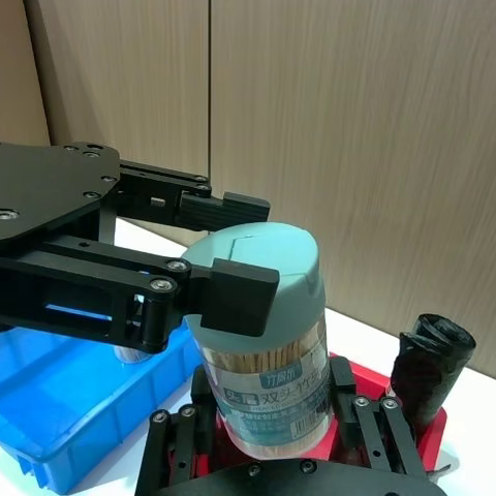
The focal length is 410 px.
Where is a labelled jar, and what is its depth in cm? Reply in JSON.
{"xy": [264, 342], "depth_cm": 11.6}
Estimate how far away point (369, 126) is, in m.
0.475
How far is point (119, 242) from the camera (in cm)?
72.6
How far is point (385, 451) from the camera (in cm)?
12.7
